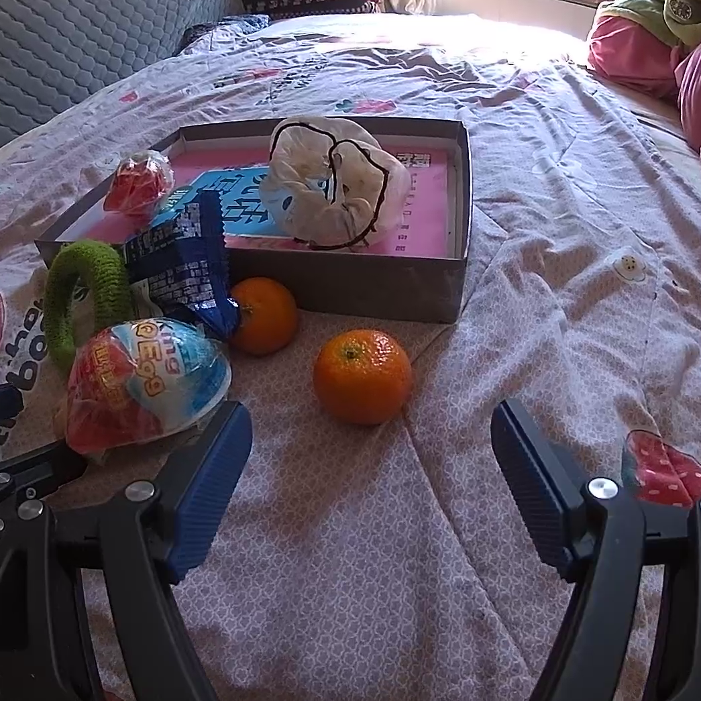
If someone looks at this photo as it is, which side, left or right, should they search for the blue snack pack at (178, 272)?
Left

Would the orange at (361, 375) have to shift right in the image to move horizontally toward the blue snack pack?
No

